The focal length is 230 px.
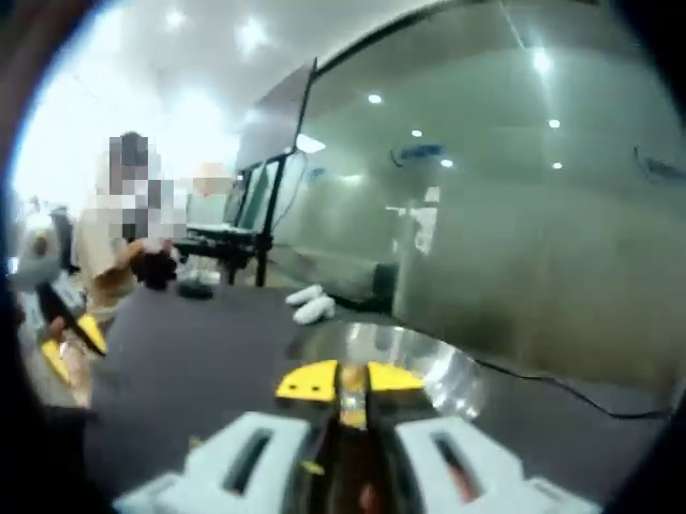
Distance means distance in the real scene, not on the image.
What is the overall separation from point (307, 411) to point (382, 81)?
1.188 metres

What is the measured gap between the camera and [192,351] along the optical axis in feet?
0.829

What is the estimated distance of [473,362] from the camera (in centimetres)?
20.7

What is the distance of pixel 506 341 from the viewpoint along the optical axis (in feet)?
1.399

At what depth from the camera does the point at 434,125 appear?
2.035 feet

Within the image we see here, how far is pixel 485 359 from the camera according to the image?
1.271 feet

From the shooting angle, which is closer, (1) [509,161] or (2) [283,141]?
(1) [509,161]

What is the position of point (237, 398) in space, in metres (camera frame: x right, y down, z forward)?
(-0.132, 0.161, 0.198)

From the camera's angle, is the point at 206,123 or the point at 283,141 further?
the point at 206,123

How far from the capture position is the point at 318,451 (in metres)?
0.046

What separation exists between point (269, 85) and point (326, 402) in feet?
10.563

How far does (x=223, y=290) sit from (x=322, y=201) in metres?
0.660

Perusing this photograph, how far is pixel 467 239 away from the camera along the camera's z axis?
53.9 centimetres

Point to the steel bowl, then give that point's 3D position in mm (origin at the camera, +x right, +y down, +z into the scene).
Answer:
(429, 359), at (96, 125, 250)

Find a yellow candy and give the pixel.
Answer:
(349, 404)

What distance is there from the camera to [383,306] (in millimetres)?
756

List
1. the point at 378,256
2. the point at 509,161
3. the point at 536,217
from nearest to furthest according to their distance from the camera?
1. the point at 536,217
2. the point at 509,161
3. the point at 378,256

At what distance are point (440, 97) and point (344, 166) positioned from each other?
52.3cm

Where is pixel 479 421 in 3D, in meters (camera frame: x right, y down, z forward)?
(0.168, 0.214, 0.204)
